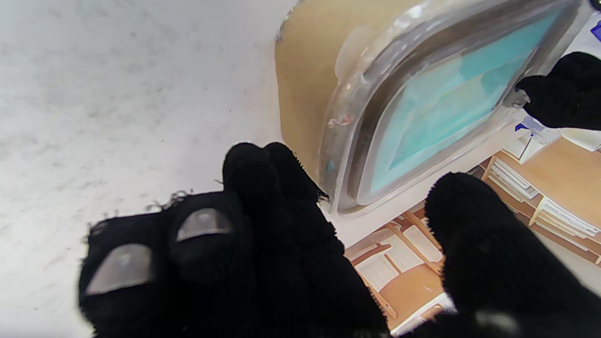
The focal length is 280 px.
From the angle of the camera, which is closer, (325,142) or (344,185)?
(325,142)

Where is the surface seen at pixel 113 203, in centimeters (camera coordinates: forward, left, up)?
(14.1, 9.7, -1.8)

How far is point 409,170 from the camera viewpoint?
0.560 ft

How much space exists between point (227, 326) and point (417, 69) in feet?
0.34

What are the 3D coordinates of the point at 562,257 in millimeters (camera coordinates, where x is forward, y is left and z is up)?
(499, -479, -161)

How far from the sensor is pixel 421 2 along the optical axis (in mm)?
88

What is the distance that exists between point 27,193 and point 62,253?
47mm

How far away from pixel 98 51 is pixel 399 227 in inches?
21.42

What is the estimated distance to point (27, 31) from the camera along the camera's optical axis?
8.3 cm

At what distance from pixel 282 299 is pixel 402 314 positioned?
0.44 metres

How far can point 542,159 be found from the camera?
2.079 feet

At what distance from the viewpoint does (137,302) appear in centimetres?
6.5

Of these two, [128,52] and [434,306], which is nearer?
[128,52]

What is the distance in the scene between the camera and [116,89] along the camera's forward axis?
0.353ft

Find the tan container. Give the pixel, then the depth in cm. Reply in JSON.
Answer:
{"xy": [306, 87], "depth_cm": 12.0}

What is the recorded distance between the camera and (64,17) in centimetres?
8.6

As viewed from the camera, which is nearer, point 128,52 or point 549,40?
point 128,52

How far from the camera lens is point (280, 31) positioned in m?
0.13
